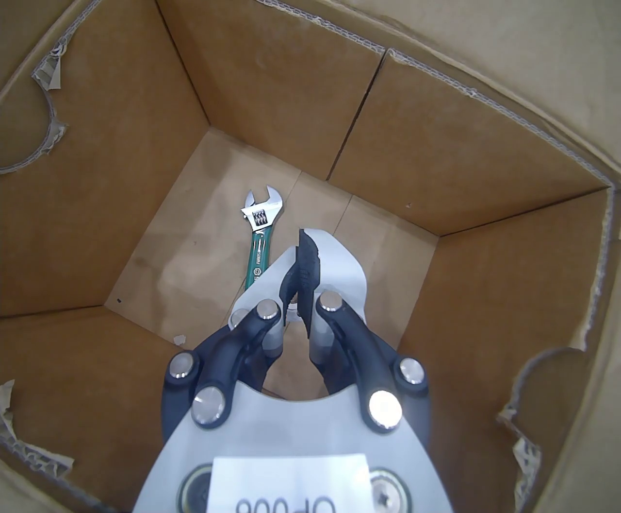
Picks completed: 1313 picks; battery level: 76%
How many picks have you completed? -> 1313 picks
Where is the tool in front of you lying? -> On the bottom of a cardboard box
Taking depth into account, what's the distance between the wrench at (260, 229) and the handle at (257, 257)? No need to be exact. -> Approximately 3cm.
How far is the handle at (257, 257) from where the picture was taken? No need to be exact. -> Approximately 23cm.
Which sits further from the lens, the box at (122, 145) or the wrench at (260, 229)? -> The wrench.
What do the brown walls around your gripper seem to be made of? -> Corrugated cardboard
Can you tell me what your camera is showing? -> My two-fingered gripper is pointing down into an open cardboard box, with an adjustable wrench with a green handle lying at the bottom.
